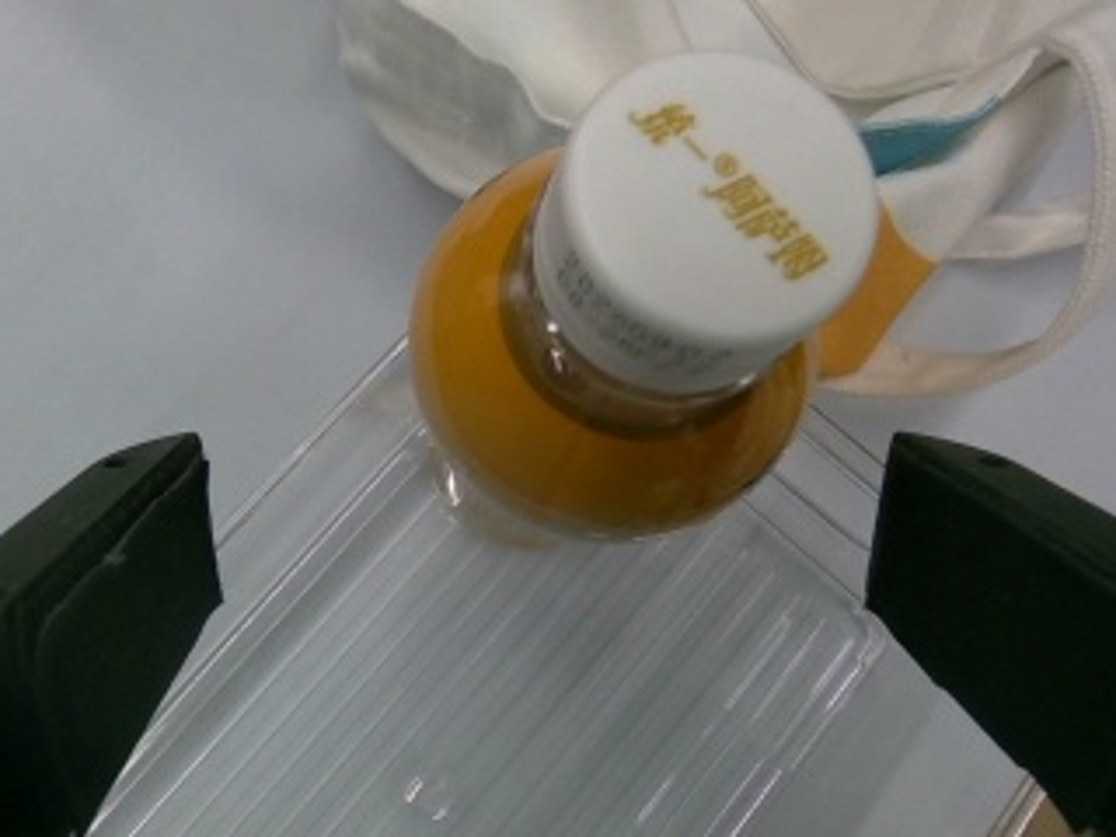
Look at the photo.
<question>To reach the bag at column 476, row 74, does the white cap at column 706, row 224 need to go left or right, judging by the image?</question>
<answer>left</answer>
<question>Moving the white cap at column 706, row 224 so it sits at the ribbed tray at column 448, row 685: farther from the camera, or closer to the camera?</question>
<answer>farther</answer>
<question>With respect to the picture, does the bag at column 476, row 74 head down or up to reach the ribbed tray at column 448, row 685?</question>
<answer>down</answer>
